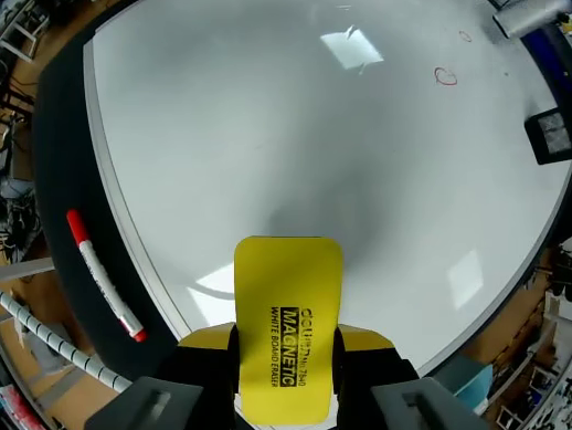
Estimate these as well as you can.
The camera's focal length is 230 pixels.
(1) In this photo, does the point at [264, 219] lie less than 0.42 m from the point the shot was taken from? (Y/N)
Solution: Y
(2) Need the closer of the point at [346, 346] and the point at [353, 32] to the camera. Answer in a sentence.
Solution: The point at [346, 346] sits closer.
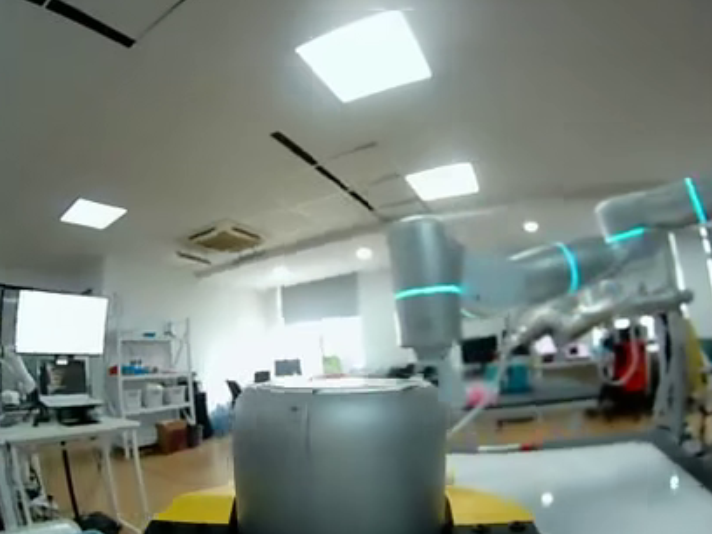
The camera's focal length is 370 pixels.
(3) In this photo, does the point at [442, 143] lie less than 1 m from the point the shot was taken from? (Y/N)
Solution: N
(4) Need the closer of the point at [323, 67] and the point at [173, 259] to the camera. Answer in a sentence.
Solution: The point at [323, 67] sits closer.
